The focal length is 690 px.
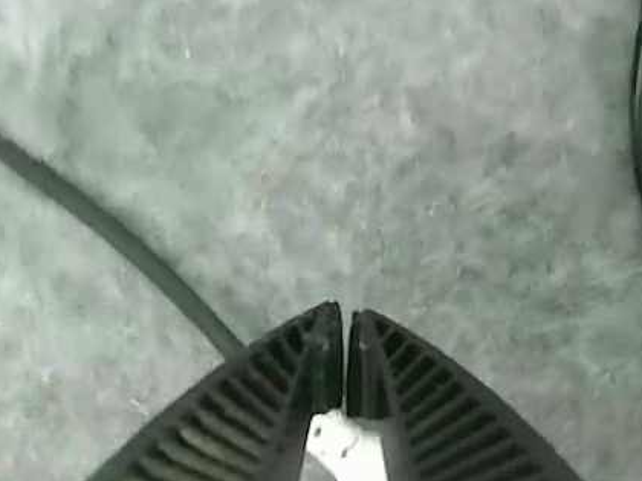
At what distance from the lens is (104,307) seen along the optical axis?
0.547ft

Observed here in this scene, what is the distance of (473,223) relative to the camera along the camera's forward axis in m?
0.16

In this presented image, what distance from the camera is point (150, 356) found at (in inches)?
6.57

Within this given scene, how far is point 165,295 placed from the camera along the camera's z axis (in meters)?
0.16

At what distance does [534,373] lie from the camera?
163 millimetres

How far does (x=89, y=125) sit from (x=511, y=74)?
9.8 cm

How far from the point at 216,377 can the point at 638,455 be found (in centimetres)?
11.2

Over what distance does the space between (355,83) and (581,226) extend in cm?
6.4

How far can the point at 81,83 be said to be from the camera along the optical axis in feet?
0.54

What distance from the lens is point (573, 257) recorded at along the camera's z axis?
6.30 inches

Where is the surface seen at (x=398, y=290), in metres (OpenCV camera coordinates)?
(0.018, 0.012, 0.163)

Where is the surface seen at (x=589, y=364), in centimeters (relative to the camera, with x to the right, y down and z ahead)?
(6.5, 3.0, 16.2)

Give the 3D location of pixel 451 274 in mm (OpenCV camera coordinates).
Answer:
(31, 8, 162)

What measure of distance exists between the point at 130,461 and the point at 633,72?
135 millimetres

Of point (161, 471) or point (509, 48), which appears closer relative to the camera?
point (161, 471)

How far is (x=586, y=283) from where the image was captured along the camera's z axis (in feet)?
0.53

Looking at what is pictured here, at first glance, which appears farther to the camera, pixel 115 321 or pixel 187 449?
pixel 115 321

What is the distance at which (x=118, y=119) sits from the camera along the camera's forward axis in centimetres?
16.3

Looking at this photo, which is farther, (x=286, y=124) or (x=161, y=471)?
(x=286, y=124)

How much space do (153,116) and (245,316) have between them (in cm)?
5.1

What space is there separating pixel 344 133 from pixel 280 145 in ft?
0.05
